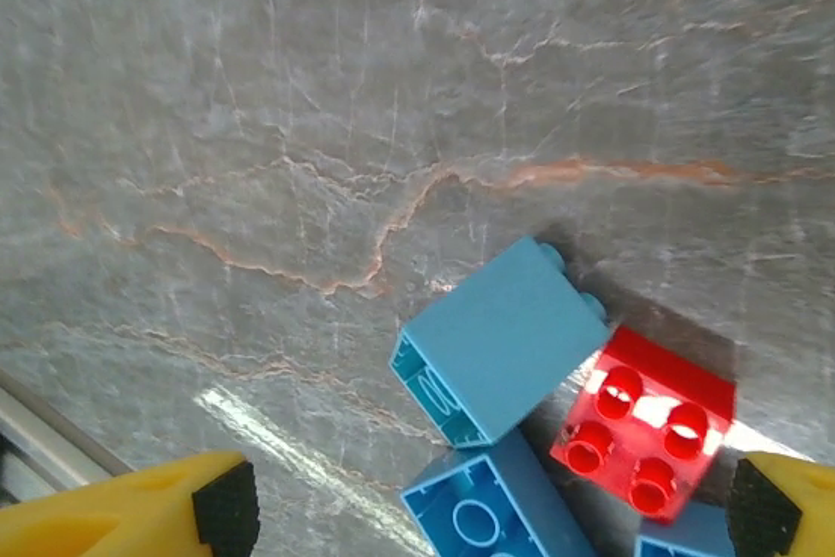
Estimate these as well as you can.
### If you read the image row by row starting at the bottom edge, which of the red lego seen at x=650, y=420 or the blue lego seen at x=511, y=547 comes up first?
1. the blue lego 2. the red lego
1

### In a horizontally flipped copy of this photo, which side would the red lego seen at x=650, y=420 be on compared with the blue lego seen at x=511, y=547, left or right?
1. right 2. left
2

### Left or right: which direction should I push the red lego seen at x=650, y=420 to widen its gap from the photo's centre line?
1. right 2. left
1

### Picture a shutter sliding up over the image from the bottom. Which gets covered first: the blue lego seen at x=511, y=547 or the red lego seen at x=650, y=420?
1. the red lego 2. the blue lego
2

